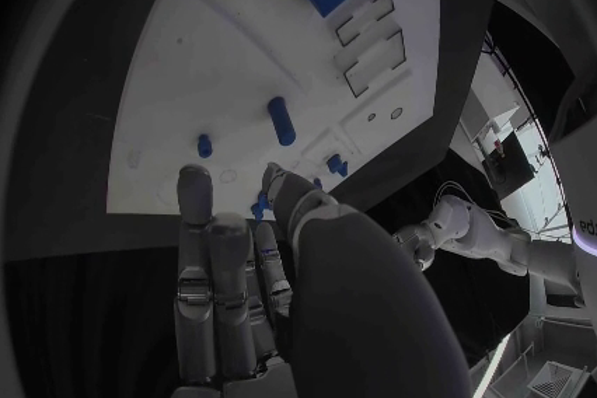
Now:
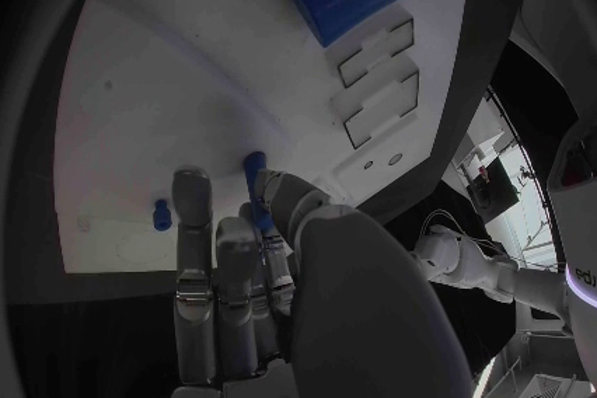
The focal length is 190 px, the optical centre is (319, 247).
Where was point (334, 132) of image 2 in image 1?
[338, 86]
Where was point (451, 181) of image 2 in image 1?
[467, 155]
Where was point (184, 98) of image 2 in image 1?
[228, 54]
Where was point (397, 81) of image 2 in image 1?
[384, 39]
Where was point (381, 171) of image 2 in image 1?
[385, 125]
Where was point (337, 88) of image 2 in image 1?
[337, 48]
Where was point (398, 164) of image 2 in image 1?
[400, 119]
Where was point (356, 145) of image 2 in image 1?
[356, 93]
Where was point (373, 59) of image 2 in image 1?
[362, 24]
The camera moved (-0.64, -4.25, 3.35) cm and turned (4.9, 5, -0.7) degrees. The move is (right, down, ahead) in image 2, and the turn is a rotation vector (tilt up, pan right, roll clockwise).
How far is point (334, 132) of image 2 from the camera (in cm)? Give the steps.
Same point in image 1: (338, 86)
Lens distortion: too large to triangulate
Depth by eye ≈ 15.2 cm
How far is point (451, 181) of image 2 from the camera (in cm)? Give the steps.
Same point in image 1: (467, 155)
Lens distortion: too large to triangulate
Depth by eye ≈ 129.7 cm
